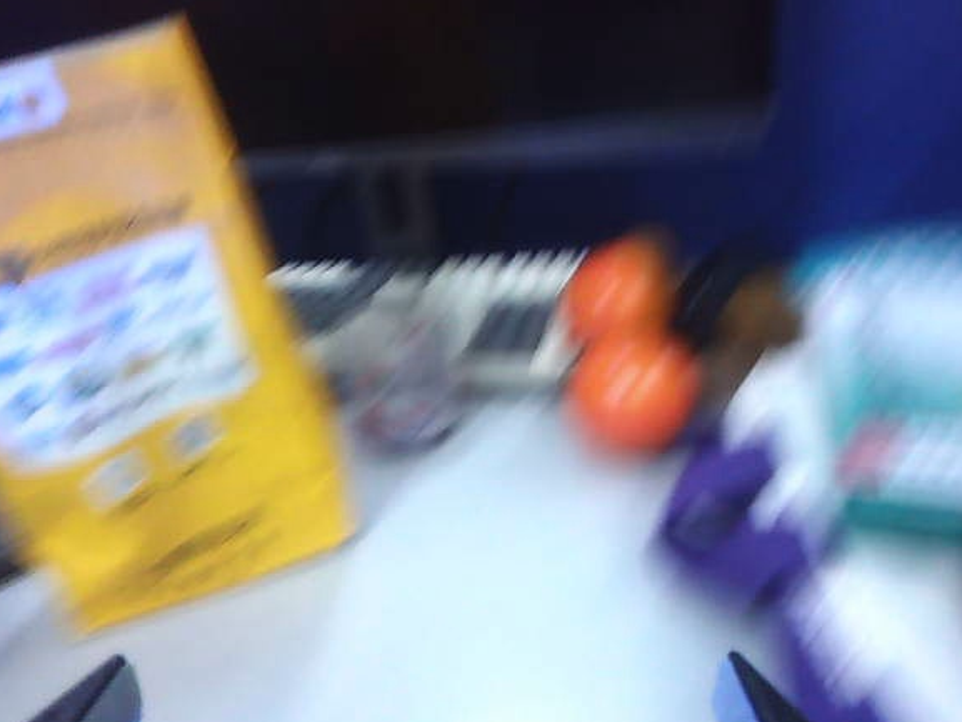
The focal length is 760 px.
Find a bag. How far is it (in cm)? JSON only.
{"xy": [122, 324], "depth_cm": 34.6}
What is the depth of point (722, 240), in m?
0.65
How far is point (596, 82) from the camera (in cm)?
48.7
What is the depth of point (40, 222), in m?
0.32
